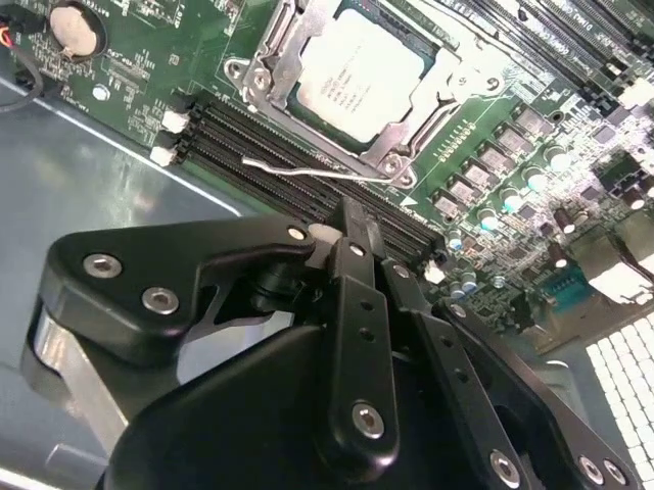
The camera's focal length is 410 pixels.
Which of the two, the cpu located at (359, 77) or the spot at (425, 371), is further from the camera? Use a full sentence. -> When the cpu located at (359, 77) and the spot at (425, 371) are compared by camera distance, the farther is the cpu located at (359, 77).
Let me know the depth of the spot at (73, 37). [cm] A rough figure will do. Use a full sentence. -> The camera sees the spot at (73, 37) at a depth of 17 cm.
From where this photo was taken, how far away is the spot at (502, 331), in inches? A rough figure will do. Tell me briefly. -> The depth of the spot at (502, 331) is 10 in.
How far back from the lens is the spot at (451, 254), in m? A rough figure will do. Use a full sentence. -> The distance between the lens and the spot at (451, 254) is 0.21 m.
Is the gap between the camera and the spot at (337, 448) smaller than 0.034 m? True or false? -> False.
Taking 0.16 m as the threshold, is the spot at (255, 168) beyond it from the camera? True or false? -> True.
